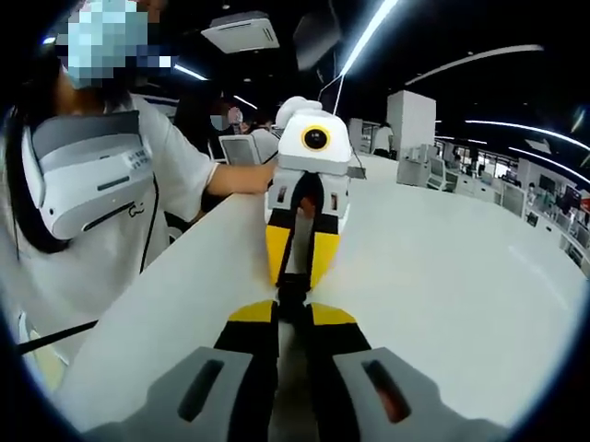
quick check: the point at [194, 248] or the point at [147, 327] closer to cam? Tell me briefly. Answer: It looks like the point at [147, 327] is nearer.
What is the distance between the camera and the point at [155, 124] (inches)? Tell me briefly. Answer: It's 10.3 in away.
I need to know if the point at [153, 313] is closer than 2 in to the camera. Reply YES or NO. Answer: NO
Where along the depth axis is the point at [366, 164], counting from the camera (inches)? Tell me briefly. Answer: 74.4 in from the camera.
Is the point at [169, 175] nearer to the point the photo was taken from than the point at [356, 293]? Reply YES or NO. Answer: NO
